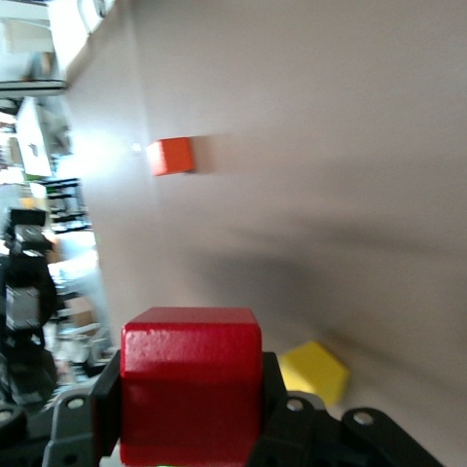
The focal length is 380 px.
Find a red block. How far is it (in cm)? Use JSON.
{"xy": [192, 360], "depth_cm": 13.4}
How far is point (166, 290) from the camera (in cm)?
79.0
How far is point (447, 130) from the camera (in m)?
0.25
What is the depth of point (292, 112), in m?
0.37
